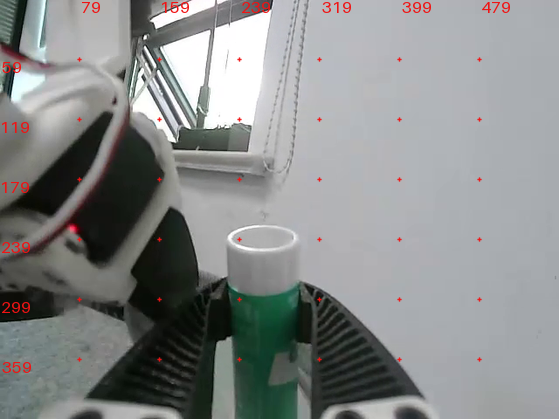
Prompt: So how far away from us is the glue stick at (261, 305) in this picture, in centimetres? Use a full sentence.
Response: From the viewpoint of this photo, the glue stick at (261, 305) is 11.3 centimeters away.

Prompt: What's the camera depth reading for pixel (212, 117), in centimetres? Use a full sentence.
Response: The z-distance from the camera to pixel (212, 117) is 108.4 centimeters.

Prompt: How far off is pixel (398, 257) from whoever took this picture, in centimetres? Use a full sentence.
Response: The z-distance from the camera to pixel (398, 257) is 45.4 centimeters.

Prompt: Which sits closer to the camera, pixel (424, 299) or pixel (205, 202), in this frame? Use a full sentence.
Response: Looking at pixel (424, 299) and pixel (205, 202), what sits nearer the lens is pixel (424, 299).

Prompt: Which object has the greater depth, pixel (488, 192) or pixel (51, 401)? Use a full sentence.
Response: Out of pixel (488, 192) and pixel (51, 401), the one further from the camera is pixel (488, 192).

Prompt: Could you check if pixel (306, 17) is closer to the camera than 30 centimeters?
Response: No.

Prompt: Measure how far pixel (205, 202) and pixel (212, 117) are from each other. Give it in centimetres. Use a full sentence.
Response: Pixel (205, 202) and pixel (212, 117) are 43.1 centimeters apart.

